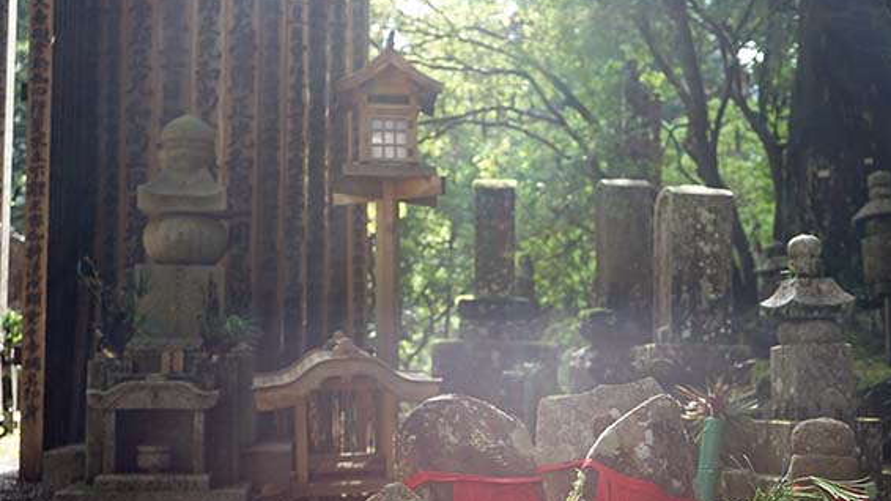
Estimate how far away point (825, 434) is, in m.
4.52
